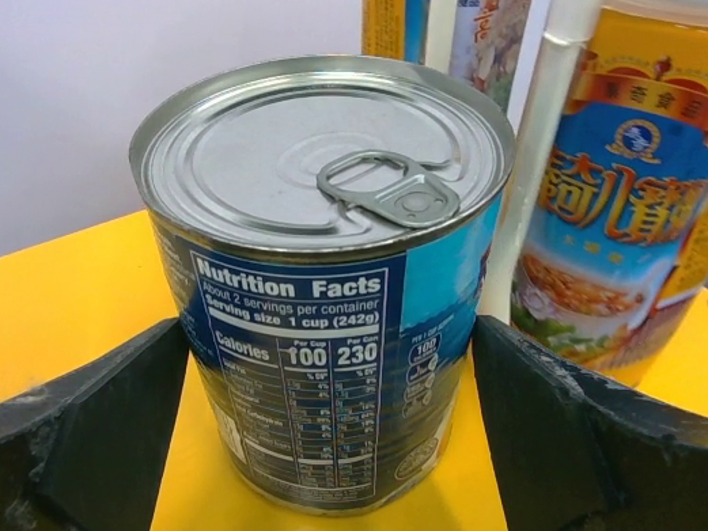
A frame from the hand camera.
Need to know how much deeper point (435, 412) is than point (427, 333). roughly 30 millimetres
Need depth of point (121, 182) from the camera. roughly 405 millimetres
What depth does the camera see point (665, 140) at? roughly 122 millimetres
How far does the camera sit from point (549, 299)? roughly 166 millimetres
